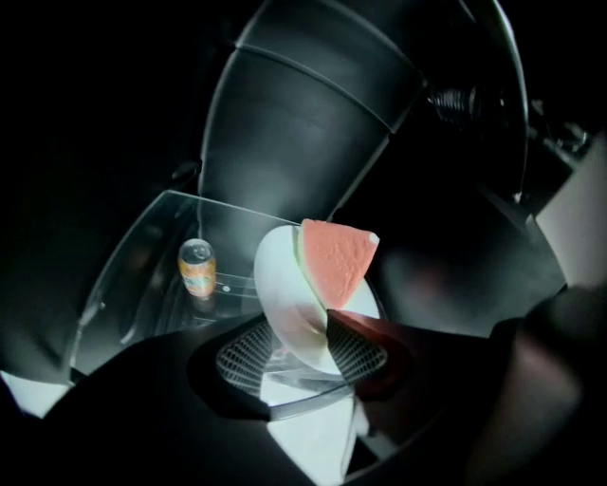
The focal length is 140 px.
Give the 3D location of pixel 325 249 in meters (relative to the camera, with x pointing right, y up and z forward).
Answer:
(0.017, -0.005, 0.114)

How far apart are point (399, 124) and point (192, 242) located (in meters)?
0.42

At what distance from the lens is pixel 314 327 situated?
10.0cm

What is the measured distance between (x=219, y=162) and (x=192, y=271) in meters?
0.19

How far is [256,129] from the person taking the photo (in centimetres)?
18.2

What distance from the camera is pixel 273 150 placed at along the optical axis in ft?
0.68

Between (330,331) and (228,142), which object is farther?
(228,142)

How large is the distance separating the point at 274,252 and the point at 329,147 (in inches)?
8.39

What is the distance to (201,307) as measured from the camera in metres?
0.26

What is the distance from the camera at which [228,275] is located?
0.31 m

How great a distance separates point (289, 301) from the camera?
104 mm

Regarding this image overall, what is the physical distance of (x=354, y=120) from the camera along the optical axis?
189 millimetres

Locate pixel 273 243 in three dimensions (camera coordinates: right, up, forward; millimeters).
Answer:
(-26, -1, 119)

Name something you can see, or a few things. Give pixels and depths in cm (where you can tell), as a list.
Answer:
- white plate (289, 308): 10.1 cm
- orange can (196, 269): 19.6 cm
- glass shelf (142, 256)

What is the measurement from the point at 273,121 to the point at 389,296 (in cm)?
30.7

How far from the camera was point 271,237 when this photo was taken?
0.12 meters

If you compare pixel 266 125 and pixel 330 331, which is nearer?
pixel 330 331

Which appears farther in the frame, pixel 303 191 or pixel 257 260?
pixel 303 191
